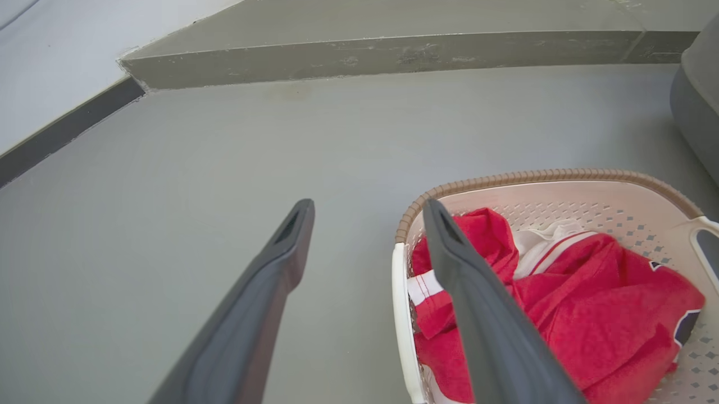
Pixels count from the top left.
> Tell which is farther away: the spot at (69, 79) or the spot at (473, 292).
the spot at (69, 79)
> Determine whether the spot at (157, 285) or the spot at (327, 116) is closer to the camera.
the spot at (157, 285)
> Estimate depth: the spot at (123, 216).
16.9in
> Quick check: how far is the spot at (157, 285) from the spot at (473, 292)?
17.4in
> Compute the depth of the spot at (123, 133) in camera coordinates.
20.6in
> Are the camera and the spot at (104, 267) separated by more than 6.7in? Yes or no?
yes
